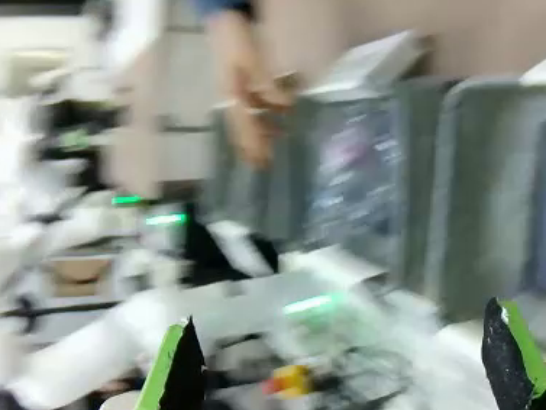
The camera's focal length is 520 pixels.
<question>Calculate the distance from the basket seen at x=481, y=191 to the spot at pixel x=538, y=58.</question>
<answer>0.141 metres</answer>
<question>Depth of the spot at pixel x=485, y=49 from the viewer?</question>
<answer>0.505 metres</answer>
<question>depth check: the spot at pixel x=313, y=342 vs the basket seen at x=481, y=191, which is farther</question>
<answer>the spot at pixel x=313, y=342</answer>
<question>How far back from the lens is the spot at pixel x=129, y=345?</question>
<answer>0.935 metres</answer>
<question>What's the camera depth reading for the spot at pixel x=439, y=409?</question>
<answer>0.796 metres</answer>
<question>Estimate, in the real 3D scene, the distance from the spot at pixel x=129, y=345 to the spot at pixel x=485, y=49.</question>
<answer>0.775 metres</answer>
